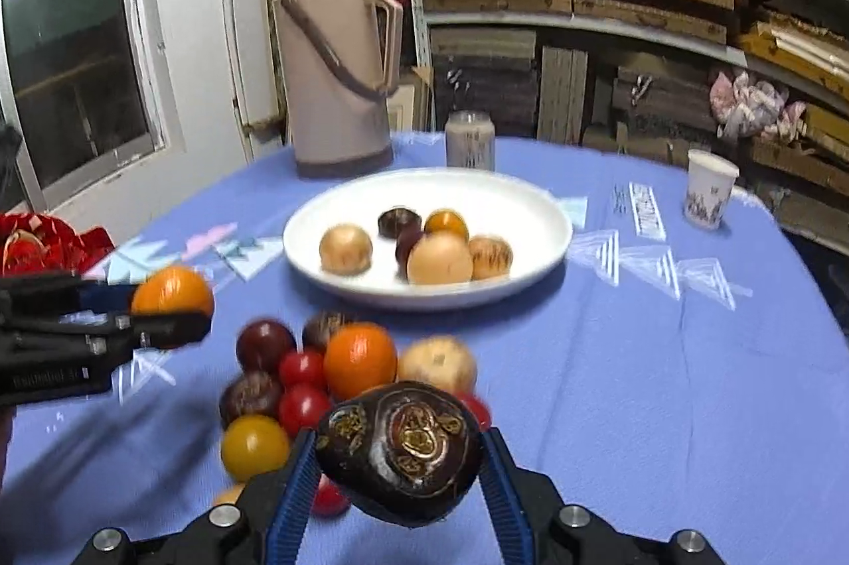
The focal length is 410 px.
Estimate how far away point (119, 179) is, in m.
1.08
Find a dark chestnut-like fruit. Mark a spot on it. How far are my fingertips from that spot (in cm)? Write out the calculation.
Where the fingertips would meet: at (401, 449), depth ≈ 12.9 cm
Dark chestnut-like fruit: at (399, 453), depth ≈ 10.4 cm
Ahead = object depth - fingertip depth = 10.4 - 12.9 = -2.5 cm
Right of the fingertips ≈ -0.1 cm
Down from the fingertips ≈ -0.6 cm
Straight-line distance = √(ahead² + right² + down²) = √((-2.5)² + (-0.1)² + (-0.6)²) = 2.6 cm
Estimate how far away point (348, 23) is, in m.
0.43
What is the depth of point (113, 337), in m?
0.14
